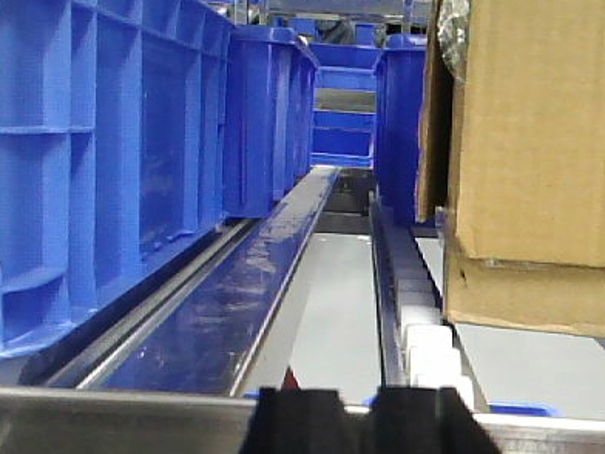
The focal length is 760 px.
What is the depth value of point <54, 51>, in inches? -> Roughly 11.8 in.
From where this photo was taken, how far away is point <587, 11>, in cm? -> Approximately 33.5 cm.
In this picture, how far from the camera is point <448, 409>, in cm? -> Close to 10.5 cm.
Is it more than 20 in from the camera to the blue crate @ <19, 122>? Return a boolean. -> False
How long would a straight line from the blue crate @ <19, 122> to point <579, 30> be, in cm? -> My estimate is 23.8 cm.
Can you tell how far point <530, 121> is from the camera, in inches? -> About 13.5 in.
